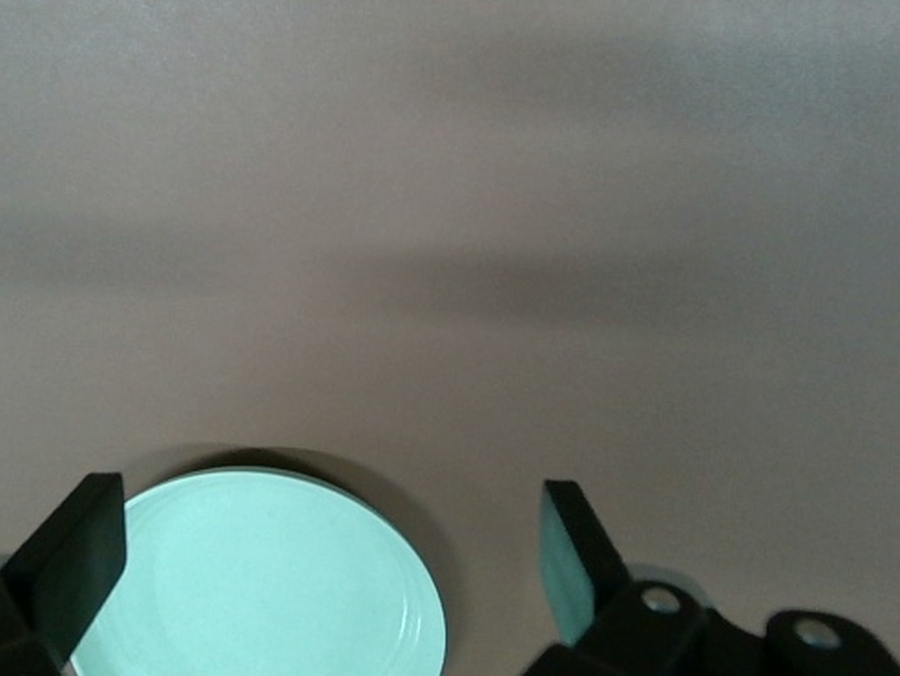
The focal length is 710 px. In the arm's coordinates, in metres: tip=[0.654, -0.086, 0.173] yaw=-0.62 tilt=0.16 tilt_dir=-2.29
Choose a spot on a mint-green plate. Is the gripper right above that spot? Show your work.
Mint-green plate: pixel (260, 570)
Spot straight below the gripper: (362, 283)
Error right in the image ≈ -0.059 m
Error up in the image ≈ -0.165 m
Image right, in the arm's axes = (cos(yaw), sin(yaw)) = (cos(-0.62), sin(-0.62)) = (0.814, -0.581)
Image up, in the arm's axes = (-sin(yaw), cos(yaw)) = (0.581, 0.814)
Move = error right * image right + error up * image up = -0.059 * (0.814, -0.581) + (-0.165) * (0.581, 0.814) = (-0.144, -0.100) m
New position = tip + move = (0.654, -0.086) + (-0.144, -0.100) = (0.510, -0.186) m
Length of the move = sqrt((-0.144)^2 + (-0.100)^2) = 0.175 m
Lined up (within 0.02 m)? 0.175 >= 0.02, so no
